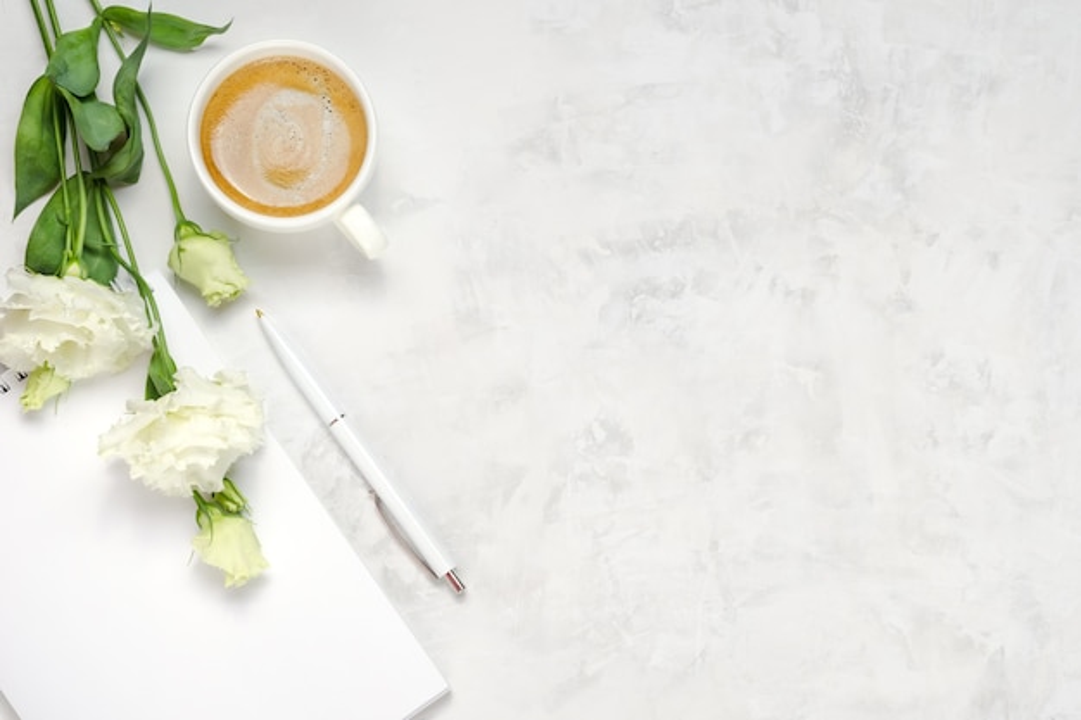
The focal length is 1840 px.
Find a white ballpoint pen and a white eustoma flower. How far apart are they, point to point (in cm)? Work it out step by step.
White ballpoint pen: pixel (363, 463), depth ≈ 76.0 cm
White eustoma flower: pixel (187, 434), depth ≈ 69.8 cm
Difference in the image plane ≈ 6.2 cm
Depth difference = 76.0 − 69.8 = 6.2 cm
Total distance = √(difference in the image plane² + depth difference²) = √(6.2² + 6.2²) = 8.8 cm
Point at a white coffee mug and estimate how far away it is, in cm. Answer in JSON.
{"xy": [328, 209], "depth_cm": 73.5}
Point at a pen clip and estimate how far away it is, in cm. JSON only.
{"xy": [401, 536], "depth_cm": 76.6}
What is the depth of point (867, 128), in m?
0.797
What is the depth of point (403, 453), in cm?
77.4
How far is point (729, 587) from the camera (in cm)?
78.2
